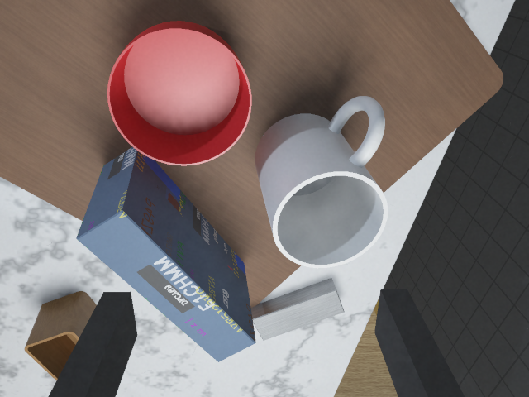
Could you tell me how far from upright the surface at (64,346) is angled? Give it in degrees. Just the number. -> 0
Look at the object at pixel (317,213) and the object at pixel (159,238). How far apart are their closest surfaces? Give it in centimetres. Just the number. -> 6
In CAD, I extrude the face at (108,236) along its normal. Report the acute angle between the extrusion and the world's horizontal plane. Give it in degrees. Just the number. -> 90
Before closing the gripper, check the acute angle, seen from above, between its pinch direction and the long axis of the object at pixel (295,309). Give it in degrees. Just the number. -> 20
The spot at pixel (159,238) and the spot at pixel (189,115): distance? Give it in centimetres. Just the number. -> 10
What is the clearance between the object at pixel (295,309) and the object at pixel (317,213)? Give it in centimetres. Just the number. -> 11
